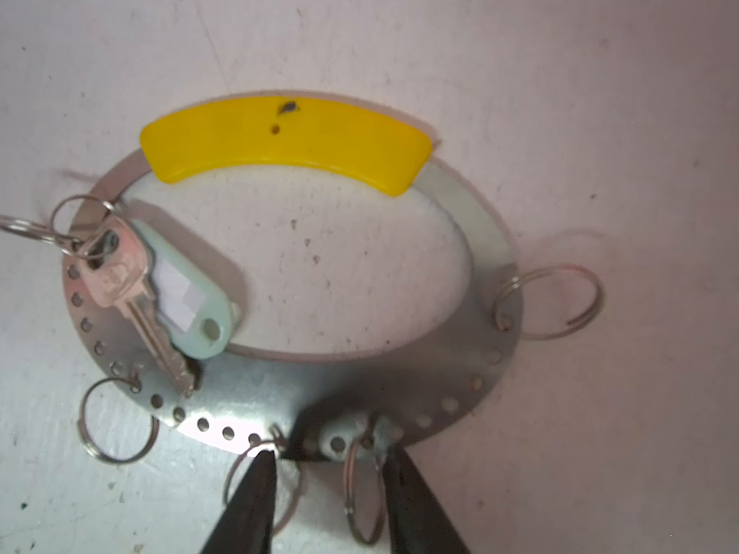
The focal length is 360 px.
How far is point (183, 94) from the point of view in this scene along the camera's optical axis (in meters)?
0.100

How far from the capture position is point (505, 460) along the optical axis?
0.103 metres

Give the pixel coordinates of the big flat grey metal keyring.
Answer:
[254, 395]

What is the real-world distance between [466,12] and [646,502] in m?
0.124

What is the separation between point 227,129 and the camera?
0.319ft

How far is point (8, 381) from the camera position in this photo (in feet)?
0.359

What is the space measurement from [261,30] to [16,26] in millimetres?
84

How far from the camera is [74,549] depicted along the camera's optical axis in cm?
11.2

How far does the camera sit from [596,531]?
10.3cm

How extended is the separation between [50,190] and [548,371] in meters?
0.156

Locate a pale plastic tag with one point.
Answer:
(192,288)

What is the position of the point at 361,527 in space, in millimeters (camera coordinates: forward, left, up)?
(106, 3, -67)

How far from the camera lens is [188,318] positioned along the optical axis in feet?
0.342

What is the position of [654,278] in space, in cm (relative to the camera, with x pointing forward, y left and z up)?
(9.8, -6.8, 0.0)

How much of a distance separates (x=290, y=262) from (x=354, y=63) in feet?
0.179

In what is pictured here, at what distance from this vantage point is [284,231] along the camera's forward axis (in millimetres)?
102
